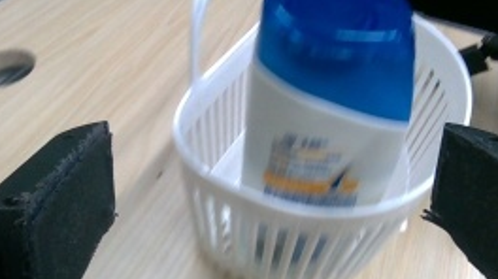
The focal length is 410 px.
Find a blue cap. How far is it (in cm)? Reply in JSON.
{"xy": [336, 42], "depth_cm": 11.1}
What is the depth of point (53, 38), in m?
0.372
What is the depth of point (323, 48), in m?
0.112
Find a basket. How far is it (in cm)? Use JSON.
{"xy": [291, 247], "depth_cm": 17.1}
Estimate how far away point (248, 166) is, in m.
0.161
